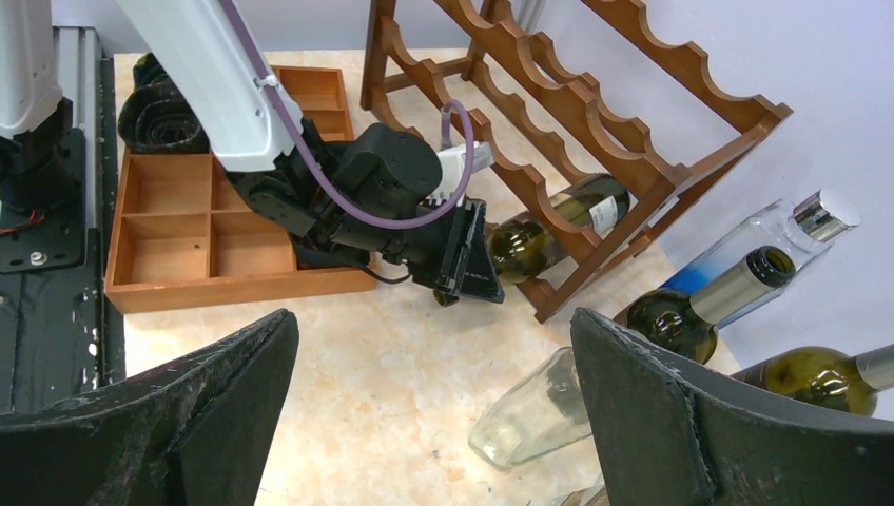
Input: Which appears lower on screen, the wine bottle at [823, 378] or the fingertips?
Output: the wine bottle at [823, 378]
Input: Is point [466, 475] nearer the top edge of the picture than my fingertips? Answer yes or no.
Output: no
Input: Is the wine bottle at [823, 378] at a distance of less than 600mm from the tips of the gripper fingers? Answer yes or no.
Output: yes
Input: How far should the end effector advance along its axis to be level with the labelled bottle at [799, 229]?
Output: 146mm
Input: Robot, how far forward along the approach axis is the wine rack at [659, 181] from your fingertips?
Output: 212mm
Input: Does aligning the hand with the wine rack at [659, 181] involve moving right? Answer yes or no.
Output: yes
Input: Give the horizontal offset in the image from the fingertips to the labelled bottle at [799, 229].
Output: right by 262mm
